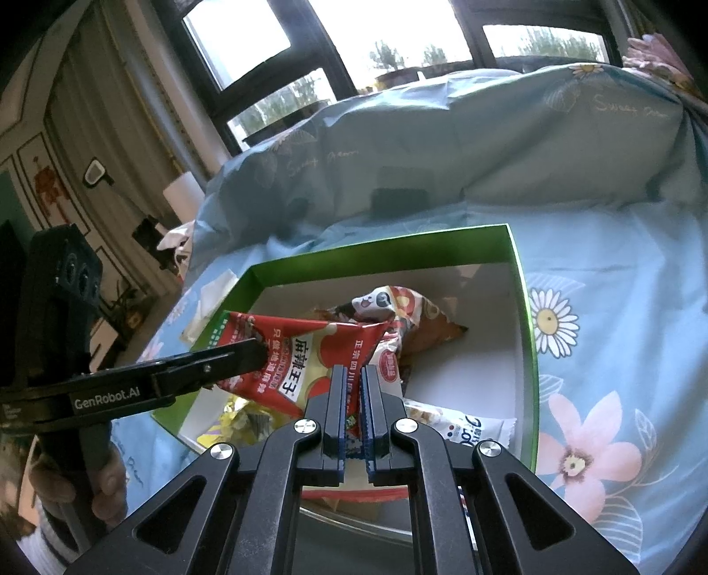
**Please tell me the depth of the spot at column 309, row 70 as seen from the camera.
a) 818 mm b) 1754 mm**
a

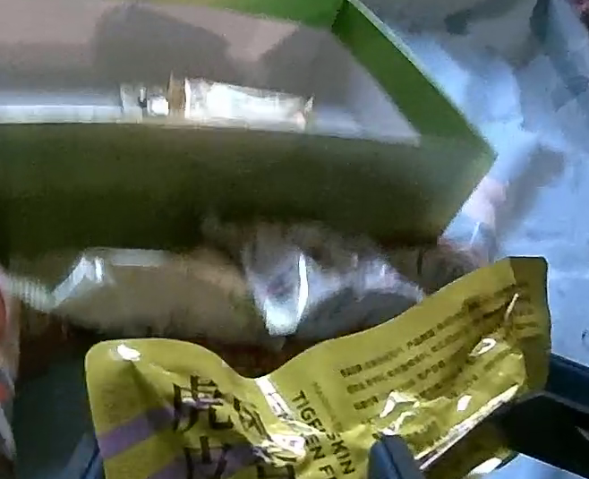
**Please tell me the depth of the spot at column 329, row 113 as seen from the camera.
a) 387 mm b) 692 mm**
a

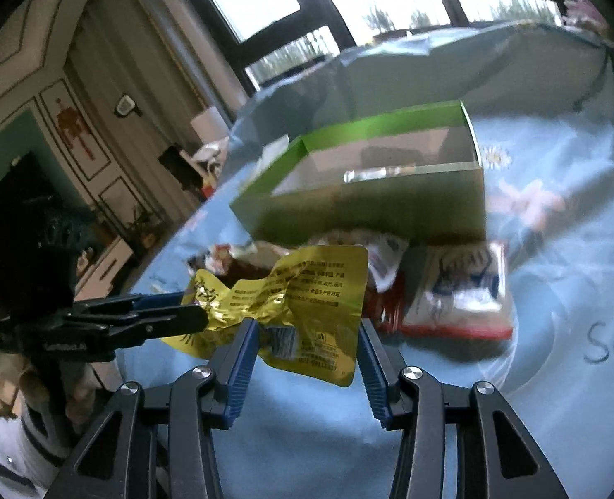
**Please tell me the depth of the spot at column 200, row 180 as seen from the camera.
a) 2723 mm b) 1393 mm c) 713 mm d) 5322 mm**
b

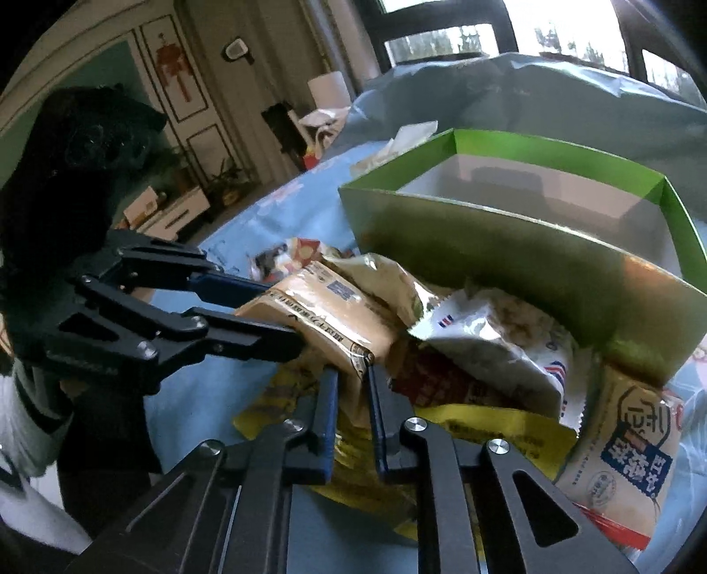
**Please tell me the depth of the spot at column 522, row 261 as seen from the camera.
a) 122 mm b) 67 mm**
a

